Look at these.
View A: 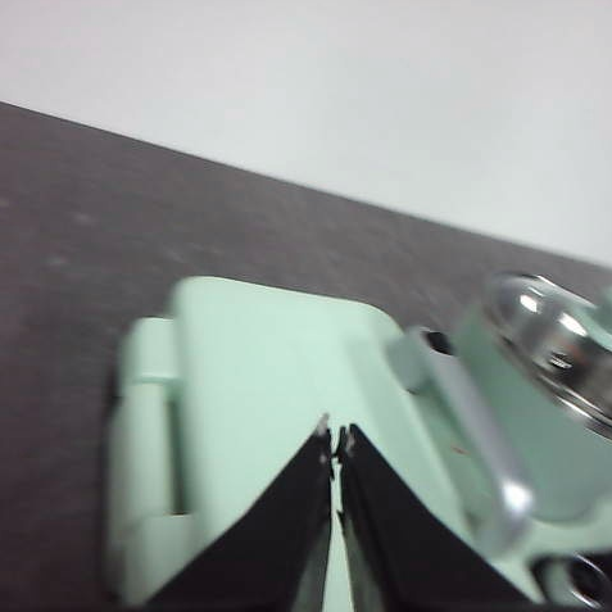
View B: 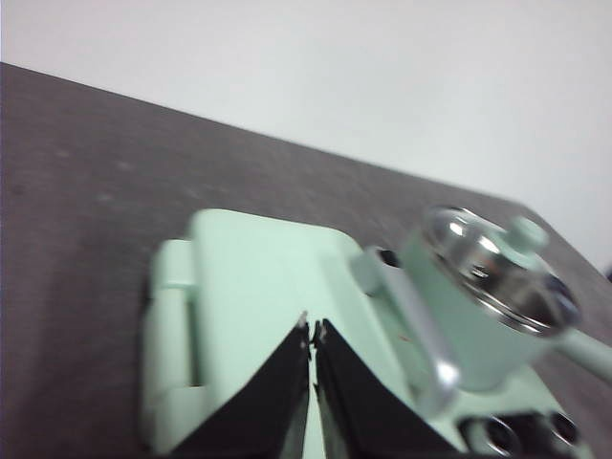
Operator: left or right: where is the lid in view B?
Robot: right
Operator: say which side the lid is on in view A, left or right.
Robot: right
